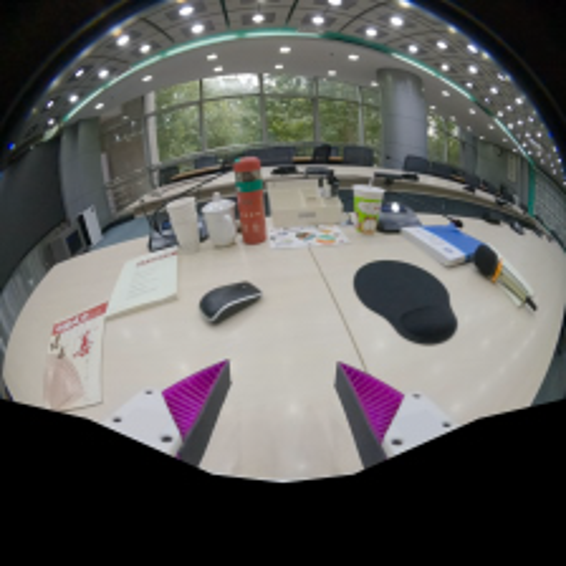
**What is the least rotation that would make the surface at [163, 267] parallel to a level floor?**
1 degree

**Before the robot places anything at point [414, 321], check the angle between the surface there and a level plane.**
8 degrees

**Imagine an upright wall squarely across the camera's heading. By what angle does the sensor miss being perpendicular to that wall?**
55 degrees

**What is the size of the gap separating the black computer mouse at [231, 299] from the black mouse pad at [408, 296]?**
6.6 inches

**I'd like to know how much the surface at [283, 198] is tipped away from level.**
35 degrees

